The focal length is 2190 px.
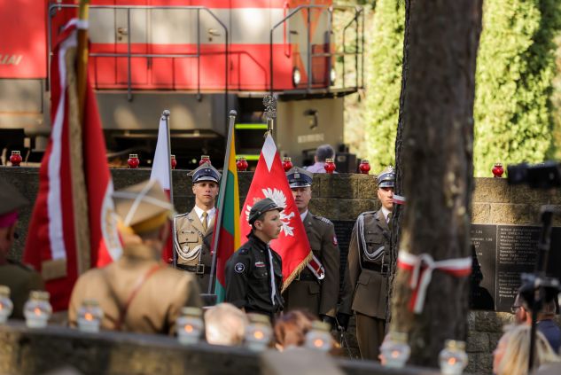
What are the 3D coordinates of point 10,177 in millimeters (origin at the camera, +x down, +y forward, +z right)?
(-94, 21048, -2593)

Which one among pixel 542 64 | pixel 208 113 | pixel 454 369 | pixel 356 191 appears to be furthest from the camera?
pixel 542 64

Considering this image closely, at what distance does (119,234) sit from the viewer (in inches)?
425

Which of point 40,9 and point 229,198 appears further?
point 40,9

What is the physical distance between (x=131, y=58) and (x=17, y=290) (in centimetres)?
1803

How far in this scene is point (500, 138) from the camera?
38.6 meters

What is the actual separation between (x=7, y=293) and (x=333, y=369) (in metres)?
2.25

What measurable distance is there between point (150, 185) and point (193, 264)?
358 inches

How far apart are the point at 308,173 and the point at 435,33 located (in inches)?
403

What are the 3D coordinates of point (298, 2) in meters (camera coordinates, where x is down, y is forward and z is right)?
(-2.51, 29.72, 0.24)

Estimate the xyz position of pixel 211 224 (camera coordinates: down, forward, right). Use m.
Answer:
(0.32, 18.58, -0.59)

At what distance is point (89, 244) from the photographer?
1078cm

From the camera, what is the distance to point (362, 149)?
57809 mm

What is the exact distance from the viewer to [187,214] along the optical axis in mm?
19033

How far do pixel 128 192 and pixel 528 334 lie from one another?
6.09 feet

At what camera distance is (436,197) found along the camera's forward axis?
8915 mm

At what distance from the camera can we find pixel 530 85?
1535 inches

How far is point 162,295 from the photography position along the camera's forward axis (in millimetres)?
9161

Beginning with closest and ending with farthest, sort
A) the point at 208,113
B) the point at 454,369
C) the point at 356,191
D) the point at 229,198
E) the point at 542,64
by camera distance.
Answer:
the point at 454,369
the point at 229,198
the point at 356,191
the point at 208,113
the point at 542,64

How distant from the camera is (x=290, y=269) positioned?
59.0 feet

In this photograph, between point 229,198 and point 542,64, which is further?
point 542,64

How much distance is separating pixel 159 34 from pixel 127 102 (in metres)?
1.81
